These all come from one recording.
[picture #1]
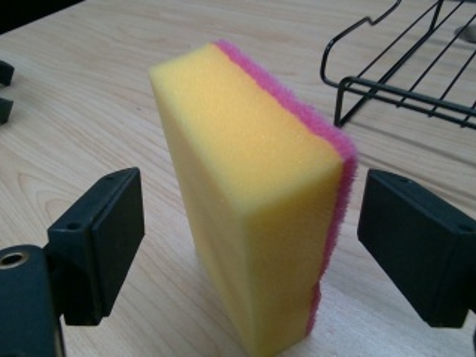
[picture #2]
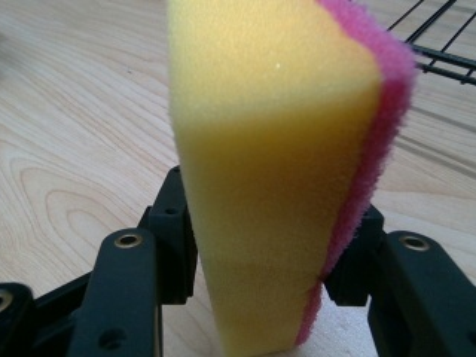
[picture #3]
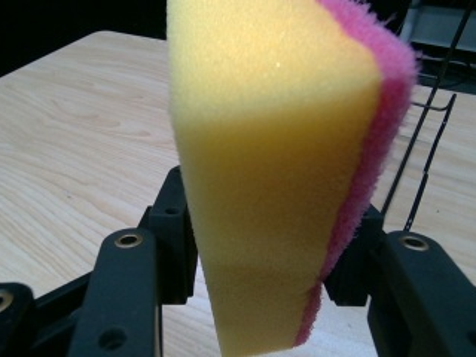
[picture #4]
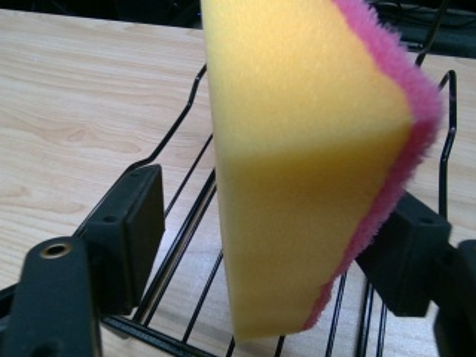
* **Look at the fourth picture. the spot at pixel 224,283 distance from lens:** 17.4 cm.
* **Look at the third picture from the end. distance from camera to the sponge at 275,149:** 4.3 cm.
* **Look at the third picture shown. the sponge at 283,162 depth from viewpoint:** 4.5 cm.
